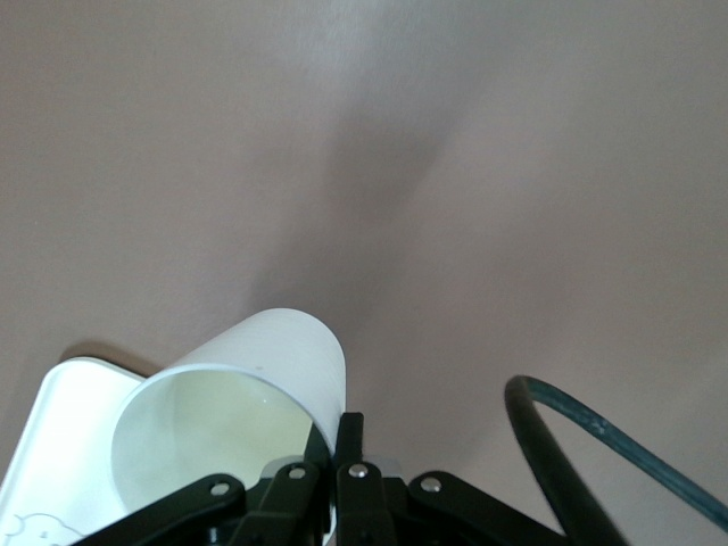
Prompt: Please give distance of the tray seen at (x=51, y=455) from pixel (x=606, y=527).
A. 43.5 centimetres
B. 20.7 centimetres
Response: A. 43.5 centimetres

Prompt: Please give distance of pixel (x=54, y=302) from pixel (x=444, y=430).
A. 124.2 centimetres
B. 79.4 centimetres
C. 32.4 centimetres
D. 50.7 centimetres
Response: C. 32.4 centimetres

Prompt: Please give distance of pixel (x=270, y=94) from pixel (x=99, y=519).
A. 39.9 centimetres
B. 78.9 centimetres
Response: A. 39.9 centimetres

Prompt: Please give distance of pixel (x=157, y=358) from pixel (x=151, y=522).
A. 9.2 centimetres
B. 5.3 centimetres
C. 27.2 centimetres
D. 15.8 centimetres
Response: C. 27.2 centimetres

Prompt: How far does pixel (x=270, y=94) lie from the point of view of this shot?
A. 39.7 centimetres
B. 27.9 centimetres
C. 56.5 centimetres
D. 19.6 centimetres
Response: B. 27.9 centimetres

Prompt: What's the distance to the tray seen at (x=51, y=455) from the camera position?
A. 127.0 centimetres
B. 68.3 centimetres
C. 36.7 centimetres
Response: C. 36.7 centimetres

